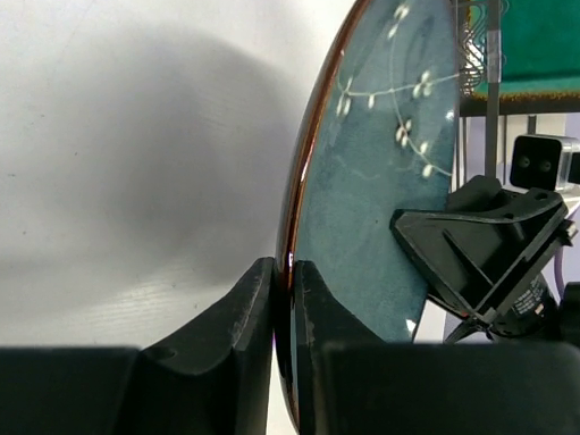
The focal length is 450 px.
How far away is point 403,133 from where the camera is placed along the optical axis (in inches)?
9.01

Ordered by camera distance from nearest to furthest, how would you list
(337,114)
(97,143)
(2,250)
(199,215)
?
(337,114)
(2,250)
(97,143)
(199,215)

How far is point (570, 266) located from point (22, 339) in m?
0.78

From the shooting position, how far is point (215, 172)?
0.953 ft

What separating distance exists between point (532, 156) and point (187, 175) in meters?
0.25

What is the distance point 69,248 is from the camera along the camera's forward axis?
0.718ft

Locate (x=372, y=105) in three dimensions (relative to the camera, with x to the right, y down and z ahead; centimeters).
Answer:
(3.7, -5.0, 19.8)

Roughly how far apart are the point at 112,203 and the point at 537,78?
528 millimetres

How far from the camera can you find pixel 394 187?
233 mm

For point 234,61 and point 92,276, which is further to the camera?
point 234,61

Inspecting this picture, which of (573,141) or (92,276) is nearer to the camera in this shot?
(92,276)

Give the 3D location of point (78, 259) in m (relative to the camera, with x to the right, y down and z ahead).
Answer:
(-0.105, 0.021, 0.223)

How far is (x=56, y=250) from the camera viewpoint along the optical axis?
214 millimetres

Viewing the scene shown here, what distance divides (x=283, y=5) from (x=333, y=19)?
2.72 inches

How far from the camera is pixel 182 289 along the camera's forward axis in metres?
0.28

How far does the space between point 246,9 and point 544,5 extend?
406 mm

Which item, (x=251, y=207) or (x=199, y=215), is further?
(x=251, y=207)

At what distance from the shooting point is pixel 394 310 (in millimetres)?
243

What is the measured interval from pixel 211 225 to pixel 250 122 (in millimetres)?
78

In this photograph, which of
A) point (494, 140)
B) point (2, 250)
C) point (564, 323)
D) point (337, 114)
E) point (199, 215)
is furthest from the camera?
point (494, 140)

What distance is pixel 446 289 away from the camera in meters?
0.26

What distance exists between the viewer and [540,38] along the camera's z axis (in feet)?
1.70

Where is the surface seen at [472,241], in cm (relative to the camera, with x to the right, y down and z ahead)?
(11.1, 1.5, 26.7)
